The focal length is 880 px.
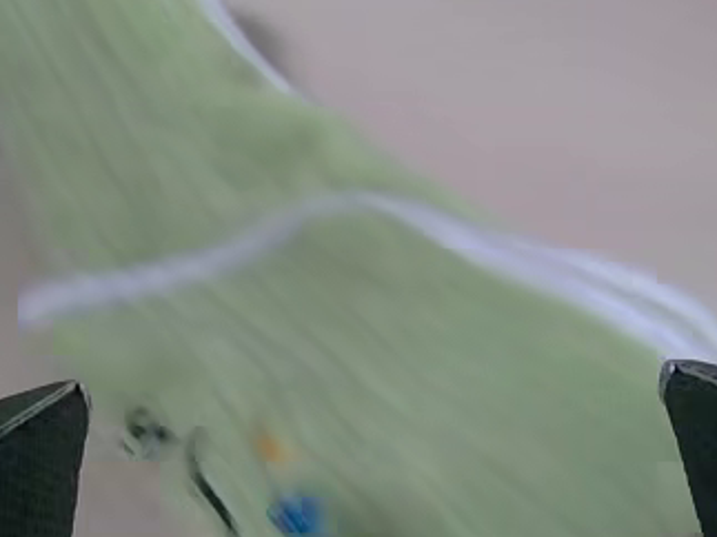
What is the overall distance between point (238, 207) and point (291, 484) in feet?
0.354

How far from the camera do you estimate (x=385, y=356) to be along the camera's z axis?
0.212 metres

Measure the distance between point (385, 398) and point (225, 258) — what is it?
7.5 centimetres

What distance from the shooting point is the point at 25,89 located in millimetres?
298

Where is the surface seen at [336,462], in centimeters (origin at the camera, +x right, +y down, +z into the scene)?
(-0.5, 4.2, 18.6)

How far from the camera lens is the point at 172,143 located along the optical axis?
0.942 feet

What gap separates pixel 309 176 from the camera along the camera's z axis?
27.1cm

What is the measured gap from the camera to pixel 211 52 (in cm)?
30.5

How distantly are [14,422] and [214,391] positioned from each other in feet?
0.435

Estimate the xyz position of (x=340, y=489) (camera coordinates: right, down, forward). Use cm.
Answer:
(-0.4, 4.6, 18.0)

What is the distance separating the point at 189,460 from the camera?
19.7 cm

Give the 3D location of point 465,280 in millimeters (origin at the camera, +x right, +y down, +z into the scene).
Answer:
(27, 3, 228)

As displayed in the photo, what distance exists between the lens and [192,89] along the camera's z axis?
29.7 cm

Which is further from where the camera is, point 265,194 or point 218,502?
point 265,194

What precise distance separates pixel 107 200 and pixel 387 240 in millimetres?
96

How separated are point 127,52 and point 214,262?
0.315 ft

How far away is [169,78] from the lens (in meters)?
0.298

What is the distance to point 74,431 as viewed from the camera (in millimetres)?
94

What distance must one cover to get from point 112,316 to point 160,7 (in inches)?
4.86
